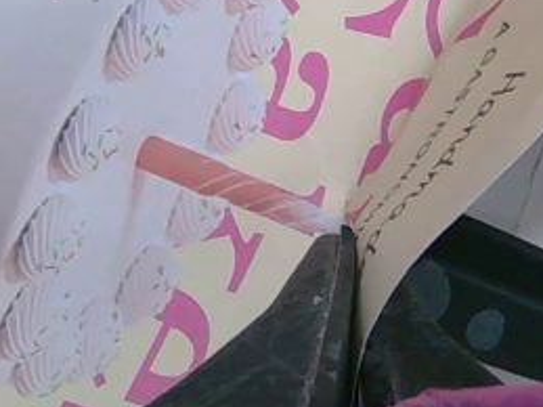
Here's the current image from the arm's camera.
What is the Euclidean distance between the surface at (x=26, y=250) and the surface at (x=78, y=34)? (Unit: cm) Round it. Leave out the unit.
3
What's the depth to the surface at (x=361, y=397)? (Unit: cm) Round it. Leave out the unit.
8
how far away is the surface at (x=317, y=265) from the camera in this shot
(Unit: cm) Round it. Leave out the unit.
13
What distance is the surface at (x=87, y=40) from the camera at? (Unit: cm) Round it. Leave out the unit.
14
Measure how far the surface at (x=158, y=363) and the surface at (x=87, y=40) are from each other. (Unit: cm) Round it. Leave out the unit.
8
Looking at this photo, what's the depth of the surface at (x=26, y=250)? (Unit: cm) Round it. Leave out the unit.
15
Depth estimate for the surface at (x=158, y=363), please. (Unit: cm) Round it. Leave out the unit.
20
